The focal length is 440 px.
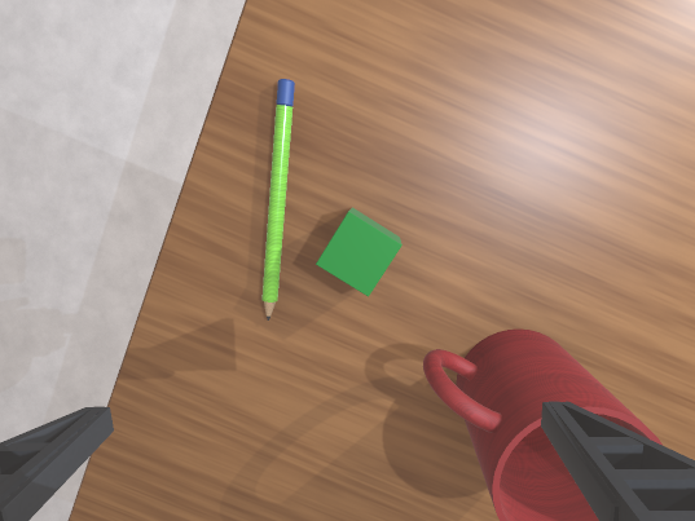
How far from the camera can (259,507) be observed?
1.048 feet

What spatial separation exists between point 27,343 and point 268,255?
116.4 cm

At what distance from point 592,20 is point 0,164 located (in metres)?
1.25

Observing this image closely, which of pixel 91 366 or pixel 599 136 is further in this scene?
pixel 91 366

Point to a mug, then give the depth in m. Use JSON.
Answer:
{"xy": [533, 467], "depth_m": 0.261}

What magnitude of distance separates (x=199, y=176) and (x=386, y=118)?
12.1 centimetres

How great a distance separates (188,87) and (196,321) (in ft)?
2.81

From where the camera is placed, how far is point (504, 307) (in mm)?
279

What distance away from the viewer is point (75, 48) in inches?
39.36

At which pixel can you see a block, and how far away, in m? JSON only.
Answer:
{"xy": [360, 251], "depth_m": 0.244}

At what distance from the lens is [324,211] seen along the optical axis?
0.908 ft

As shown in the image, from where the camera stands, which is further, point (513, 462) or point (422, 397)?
point (422, 397)

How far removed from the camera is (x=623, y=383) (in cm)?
28.2

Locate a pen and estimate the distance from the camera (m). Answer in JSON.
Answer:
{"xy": [277, 193], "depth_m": 0.267}

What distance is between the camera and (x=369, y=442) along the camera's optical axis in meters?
0.30

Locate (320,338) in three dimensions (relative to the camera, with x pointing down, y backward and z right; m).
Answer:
(0.051, -0.292, -0.018)

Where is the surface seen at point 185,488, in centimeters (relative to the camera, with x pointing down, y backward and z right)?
(16.2, -32.1, -11.5)

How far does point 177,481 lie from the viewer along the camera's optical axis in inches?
12.61

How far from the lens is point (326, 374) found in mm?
297

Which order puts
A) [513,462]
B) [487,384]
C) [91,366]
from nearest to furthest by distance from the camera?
[487,384]
[513,462]
[91,366]
